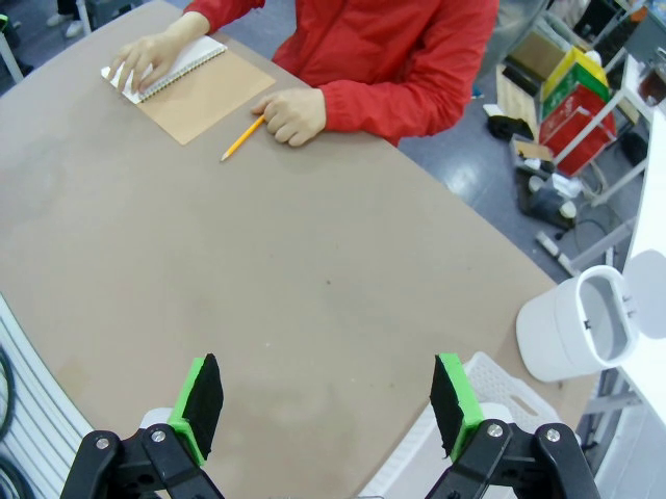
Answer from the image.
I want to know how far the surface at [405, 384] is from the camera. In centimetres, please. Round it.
45cm
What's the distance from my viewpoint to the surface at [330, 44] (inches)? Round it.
24in
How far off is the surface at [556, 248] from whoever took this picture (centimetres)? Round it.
168cm
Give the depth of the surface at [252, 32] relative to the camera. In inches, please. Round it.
74in
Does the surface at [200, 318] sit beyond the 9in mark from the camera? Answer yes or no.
yes
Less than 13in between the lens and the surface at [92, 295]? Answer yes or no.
no
